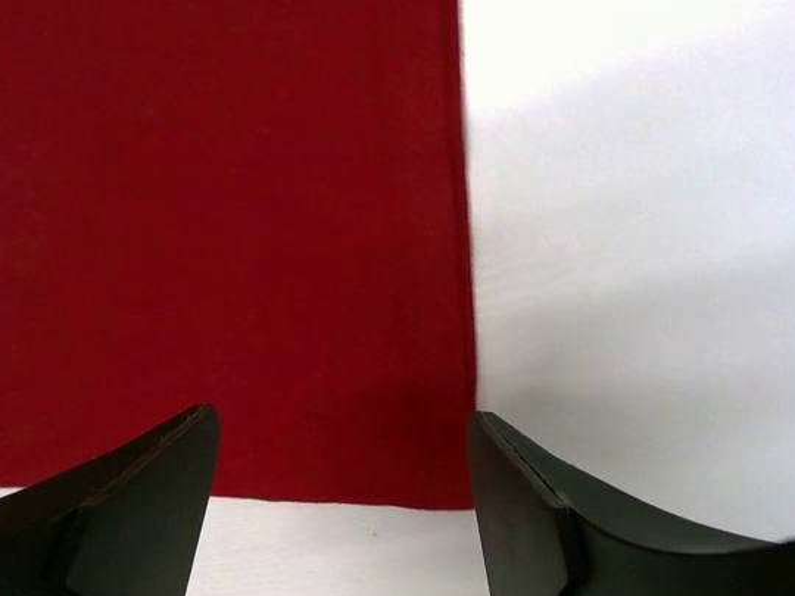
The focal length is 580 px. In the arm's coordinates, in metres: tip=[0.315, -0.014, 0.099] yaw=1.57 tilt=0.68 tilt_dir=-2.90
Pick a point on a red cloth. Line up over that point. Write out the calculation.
Red cloth: at (167, 206)
Spot straight below the gripper: (392, 353)
Gap right in the picture ~ -0.094 m
Gap up in the picture ~ 0.058 m
Picture right, in the arm's axes = (cos(yaw), sin(yaw)) = (cos(1.57), sin(1.57)) = (0.001, 1.000)
Picture up, in the arm's axes = (-sin(yaw), cos(yaw)) = (-1.000, 0.001)
Move = gap right * picture right + gap up * picture up = -0.094 * (0.001, 1.000) + 0.058 * (-1.000, 0.001) = (-0.058, -0.094) m
Target = tip + move = (0.315, -0.014) + (-0.058, -0.094) = (0.257, -0.108) m
Distance to move = sqrt((-0.058)**2 + (-0.094)**2) = 0.110 m
Lined up before moving (within 0.02 m)? 0.110 >= 0.02, so no
